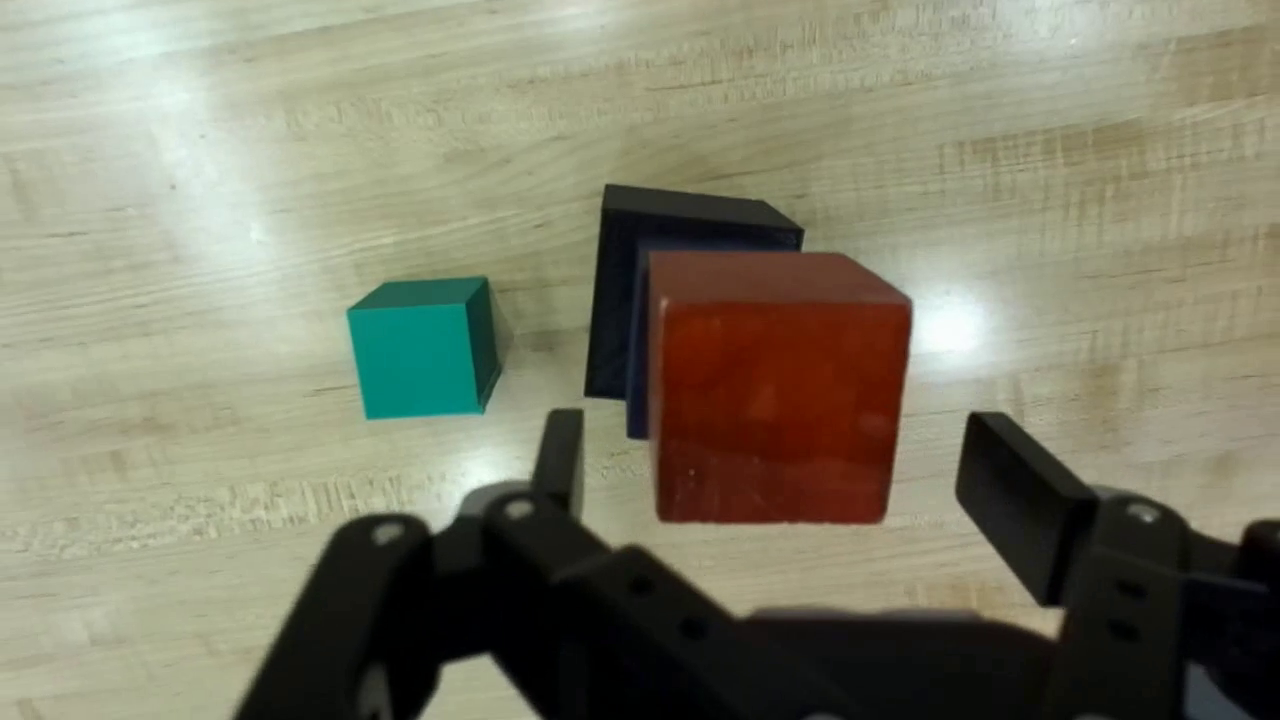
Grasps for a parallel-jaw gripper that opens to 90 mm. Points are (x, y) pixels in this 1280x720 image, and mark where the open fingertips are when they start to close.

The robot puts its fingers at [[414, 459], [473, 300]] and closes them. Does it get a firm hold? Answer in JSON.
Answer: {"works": false, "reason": "finger_hits_object"}

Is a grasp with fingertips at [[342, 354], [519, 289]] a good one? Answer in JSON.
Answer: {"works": true}

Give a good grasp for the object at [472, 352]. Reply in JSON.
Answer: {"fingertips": [[372, 243], [504, 420]]}

